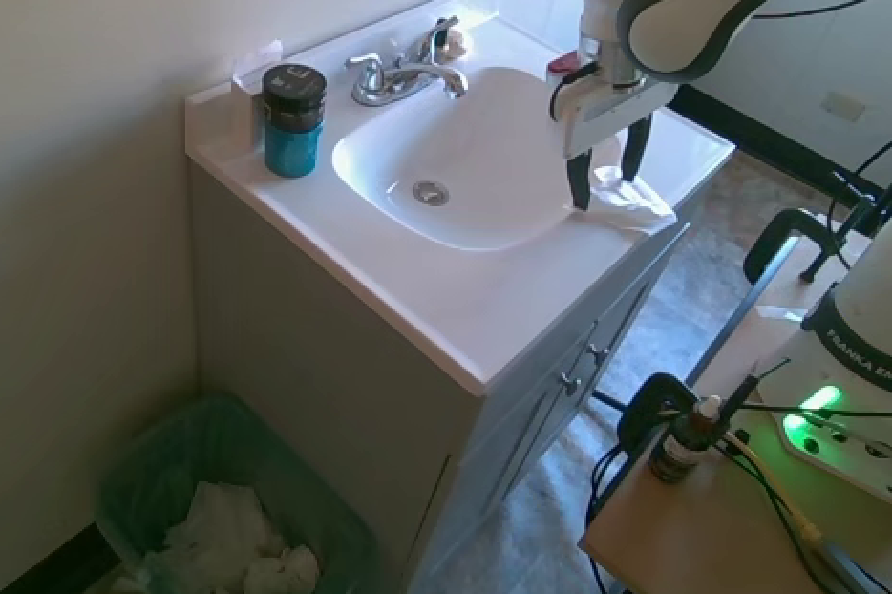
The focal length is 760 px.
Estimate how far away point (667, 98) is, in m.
0.900
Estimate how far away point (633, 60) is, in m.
0.690
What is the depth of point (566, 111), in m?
0.805
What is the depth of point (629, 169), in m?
0.951
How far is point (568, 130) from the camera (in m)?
0.815
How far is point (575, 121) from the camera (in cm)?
81.5
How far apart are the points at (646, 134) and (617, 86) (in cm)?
12.3
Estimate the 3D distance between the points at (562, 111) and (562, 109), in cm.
0.2
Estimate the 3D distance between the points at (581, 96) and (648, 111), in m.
0.130
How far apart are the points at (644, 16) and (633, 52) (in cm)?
3.5
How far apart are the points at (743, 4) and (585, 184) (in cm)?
31.1
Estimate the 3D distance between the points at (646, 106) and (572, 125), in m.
0.128
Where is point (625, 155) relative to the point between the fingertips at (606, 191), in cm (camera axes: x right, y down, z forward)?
2.5, -4.5, 0.2
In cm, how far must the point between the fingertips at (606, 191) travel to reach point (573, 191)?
5.6
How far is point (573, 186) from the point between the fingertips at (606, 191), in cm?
6.2
